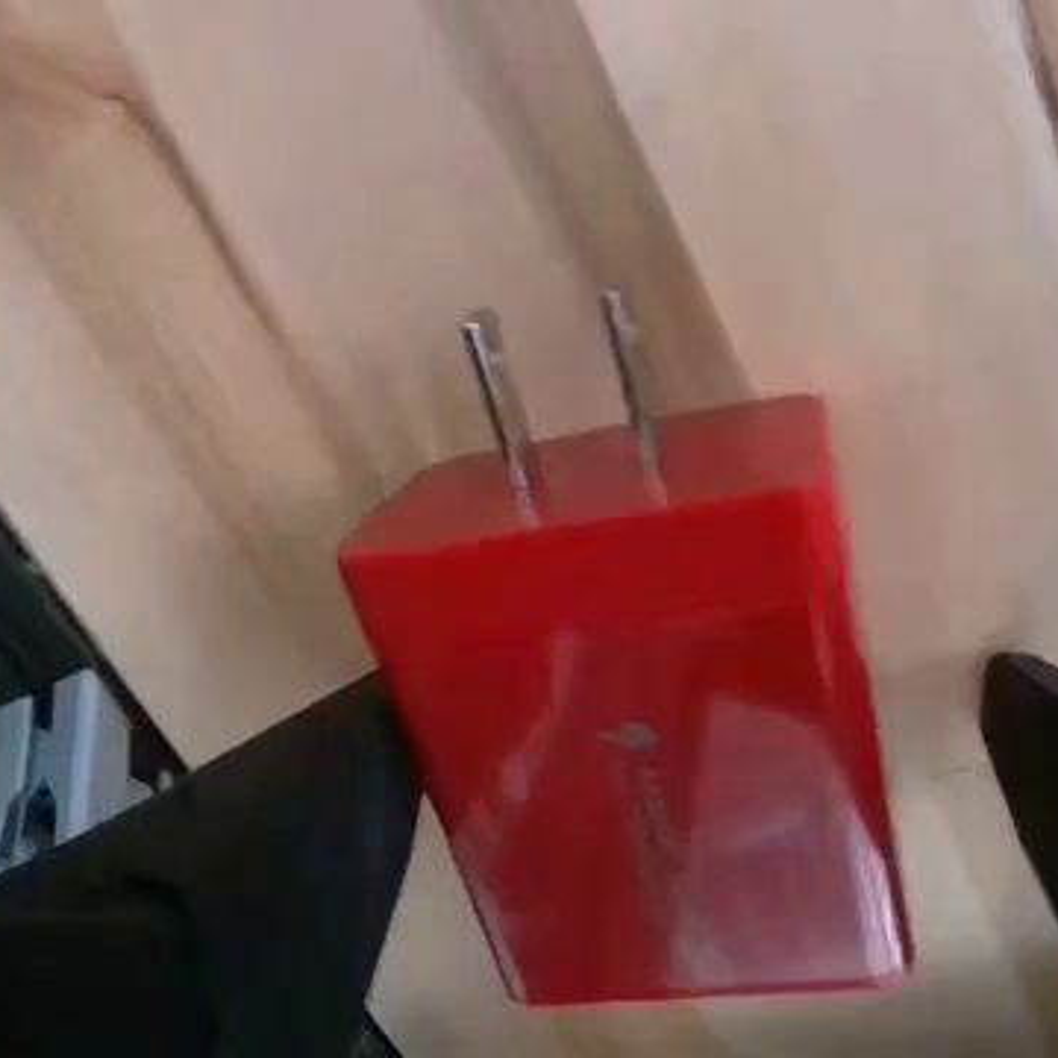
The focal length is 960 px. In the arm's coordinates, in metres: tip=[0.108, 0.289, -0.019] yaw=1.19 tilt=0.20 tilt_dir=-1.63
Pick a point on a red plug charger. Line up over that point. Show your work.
Red plug charger: pixel (621, 636)
Going straight down, the gripper lands at: (732, 693)
Error right in the image: about -0.007 m
Error up in the image: about 0.022 m
Image right, in the arm's axes = (cos(yaw), sin(yaw)) = (cos(1.19), sin(1.19)) = (0.372, 0.928)
Image up, in the arm's axes = (-sin(yaw), cos(yaw)) = (-0.928, 0.372)
Move = error right * image right + error up * image up = -0.007 * (0.372, 0.928) + 0.022 * (-0.928, 0.372) = (-0.023, 0.002) m
Target = tip + move = (0.108, 0.289) + (-0.023, 0.002) = (0.085, 0.291) m
Length of the move = sqrt((-0.023)^2 + 0.002^2) = 0.023 m
Lined up to begin with (within 0.02 m)? 0.023 >= 0.02, so no
